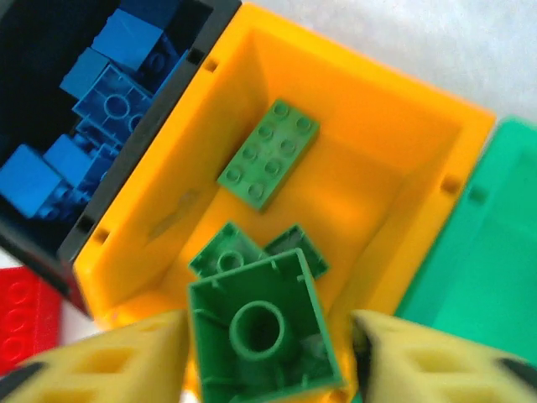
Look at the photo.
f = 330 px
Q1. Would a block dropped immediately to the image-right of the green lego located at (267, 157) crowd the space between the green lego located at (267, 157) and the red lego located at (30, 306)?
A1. no

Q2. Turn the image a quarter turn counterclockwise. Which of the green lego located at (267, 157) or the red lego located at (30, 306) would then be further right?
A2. the red lego

